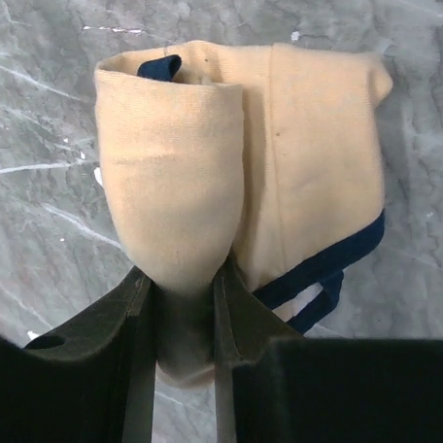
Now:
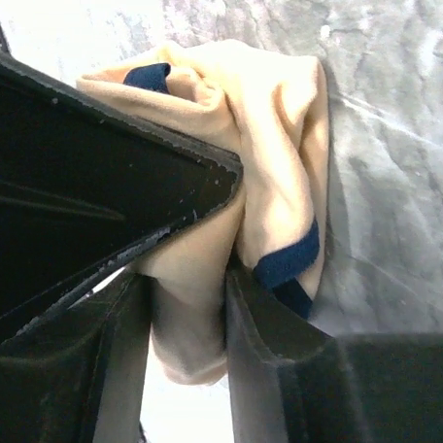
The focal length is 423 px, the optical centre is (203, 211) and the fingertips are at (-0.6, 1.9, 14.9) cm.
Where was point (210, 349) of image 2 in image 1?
[199, 355]
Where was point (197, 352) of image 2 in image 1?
[187, 357]
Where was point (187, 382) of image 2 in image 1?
[177, 385]
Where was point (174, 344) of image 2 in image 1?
[168, 349]
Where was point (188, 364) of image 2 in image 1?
[177, 369]
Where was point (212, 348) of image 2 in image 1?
[201, 354]
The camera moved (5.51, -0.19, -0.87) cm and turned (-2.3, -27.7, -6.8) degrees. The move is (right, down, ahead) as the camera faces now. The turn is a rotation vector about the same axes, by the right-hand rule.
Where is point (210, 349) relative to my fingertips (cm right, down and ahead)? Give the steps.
In image 1: (199, 355)
Lens distortion: small
Without the rotation = (199, 355) rotated by (2.3, 27.7, 6.8) degrees = (399, 362)
Disparity in x = 399 − 210 = 189 px
Pixels from centre = 399 − 203 = 196 px
Depth = (focal length × move right − pixels from centre × move ahead) ÷ disparity = (423 × 5.51 − 196 × (-0.87)) ÷ 189 = (2330.73 − (-170.52)) ÷ 189 = 2501.25 ÷ 189 = 13.2 cm
Right of the camera = (x − centre x) × depth ÷ focal length = (210 − 203) × 13.2 ÷ 423 = 0.2 cm
Down from the camera = (y − centre y) × depth ÷ focal length = (349 − 211) × 13.2 ÷ 423 = 4.3 cm
From the fingertips = (right, down, depth) − fingertips = (0.2, 4.3, 13.2) − (-0.6, 1.9, 14.9) = (0.8, 2.4, -1.7) cm
Between the fingers? maybe
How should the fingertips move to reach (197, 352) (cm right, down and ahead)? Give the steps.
In image 1: (187, 357)
Lens distortion: small
Without the rotation = (187, 357) rotated by (2.3, 27.7, 6.8) degrees = (384, 361)
Disparity in x = 384 − 197 = 187 px
Pixels from centre = 384 − 203 = 181 px
Depth = (focal length × move right − pixels from centre × move ahead) ÷ disparity = (423 × 5.51 − 181 × (-0.87)) ÷ 187 = (2330.73 − (-157.47)) ÷ 187 = 2488.2 ÷ 187 = 13.3 cm
Right of the camera = (x − centre x) × depth ÷ focal length = (197 − 203) × 13.3 ÷ 423 = -0.2 cm
Down from the camera = (y − centre y) × depth ÷ focal length = (352 − 211) × 13.3 ÷ 423 = 4.4 cm
From the fingertips = (right, down, depth) − fingertips = (-0.2, 4.4, 13.3) − (-0.6, 1.9, 14.9) = (0.4, 2.5, -1.6) cm
Between the fingers? maybe
